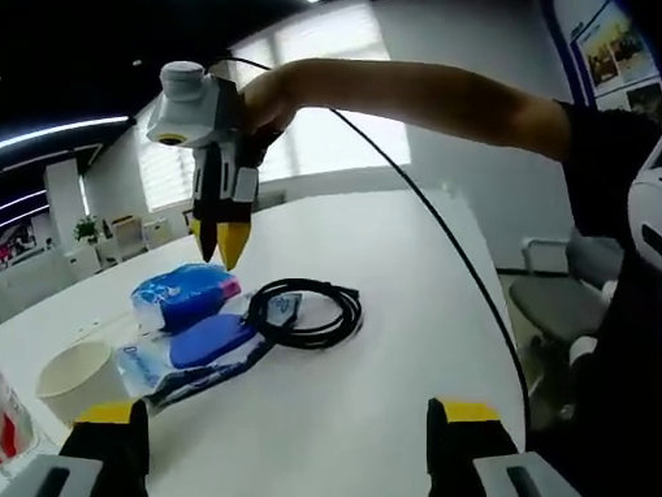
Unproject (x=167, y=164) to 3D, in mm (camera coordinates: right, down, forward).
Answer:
(-2353, -1303, 3421)

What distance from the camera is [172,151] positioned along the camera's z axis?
3.32 m

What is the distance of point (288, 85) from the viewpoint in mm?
225

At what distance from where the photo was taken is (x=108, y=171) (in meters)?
4.17

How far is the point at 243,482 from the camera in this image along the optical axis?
118 mm

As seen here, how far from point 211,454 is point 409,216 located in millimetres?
817

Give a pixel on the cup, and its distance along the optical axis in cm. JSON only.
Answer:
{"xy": [78, 381], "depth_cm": 10.1}

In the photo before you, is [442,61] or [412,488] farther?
[442,61]

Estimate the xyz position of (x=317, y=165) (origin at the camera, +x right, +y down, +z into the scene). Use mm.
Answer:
(-108, -773, 2506)

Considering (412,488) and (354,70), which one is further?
(354,70)

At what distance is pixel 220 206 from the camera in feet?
0.78

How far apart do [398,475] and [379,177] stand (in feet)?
7.57

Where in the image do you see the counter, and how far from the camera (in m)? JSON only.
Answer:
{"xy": [351, 440], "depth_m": 0.151}

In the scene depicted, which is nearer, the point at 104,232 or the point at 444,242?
the point at 444,242

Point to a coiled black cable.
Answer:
(306, 314)

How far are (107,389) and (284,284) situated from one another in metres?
0.26

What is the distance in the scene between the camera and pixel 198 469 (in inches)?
4.87

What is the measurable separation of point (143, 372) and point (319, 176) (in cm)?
244.7

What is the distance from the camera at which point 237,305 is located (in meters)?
0.34

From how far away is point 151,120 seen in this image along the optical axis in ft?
0.61
